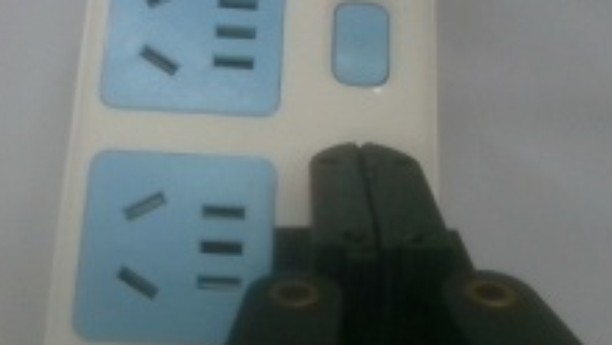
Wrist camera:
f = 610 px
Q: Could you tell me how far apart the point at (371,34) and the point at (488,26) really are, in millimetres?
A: 50mm.
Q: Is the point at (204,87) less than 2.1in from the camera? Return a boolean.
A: False
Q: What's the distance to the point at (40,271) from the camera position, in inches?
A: 5.3in.
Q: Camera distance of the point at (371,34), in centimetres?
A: 12.2cm.
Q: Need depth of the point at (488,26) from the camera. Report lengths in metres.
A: 0.156m.
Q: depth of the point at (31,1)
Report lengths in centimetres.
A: 14.7cm.
